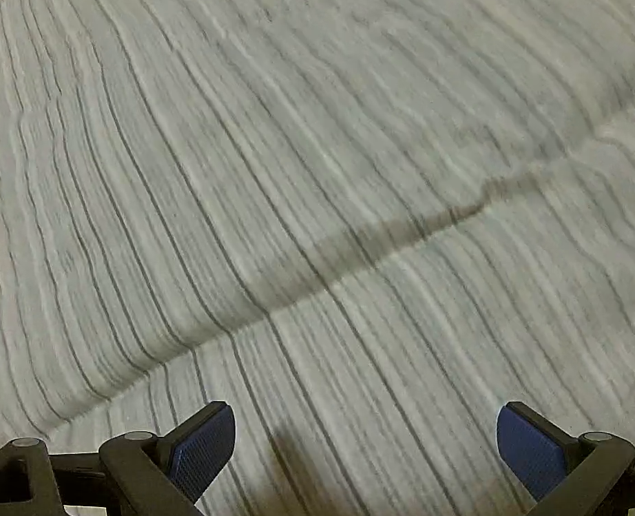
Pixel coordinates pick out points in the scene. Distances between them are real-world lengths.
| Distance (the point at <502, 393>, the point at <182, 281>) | 14.9 centimetres |
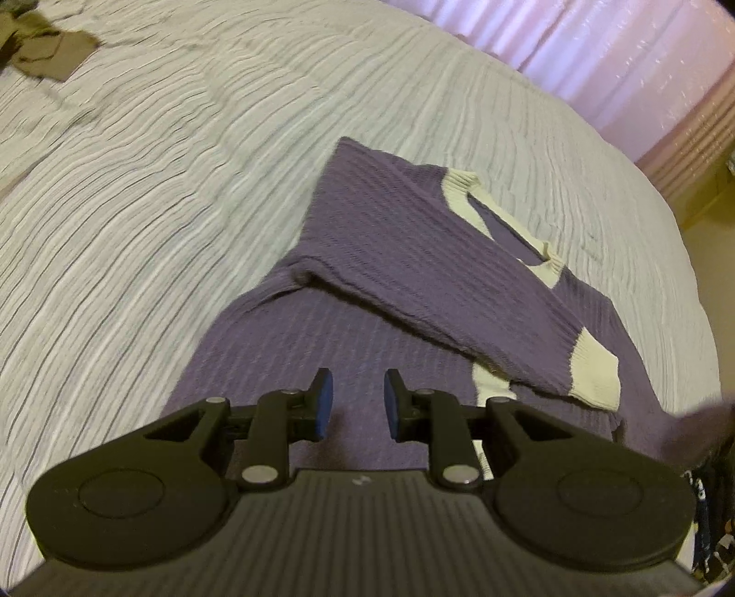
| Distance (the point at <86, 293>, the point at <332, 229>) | 21.1 centimetres |
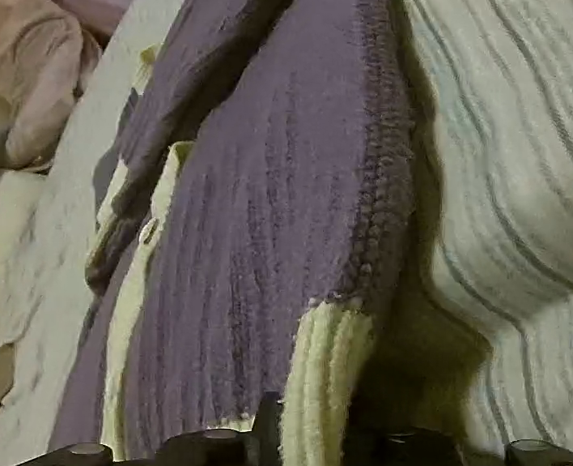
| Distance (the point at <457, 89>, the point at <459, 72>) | 0.5 centimetres |
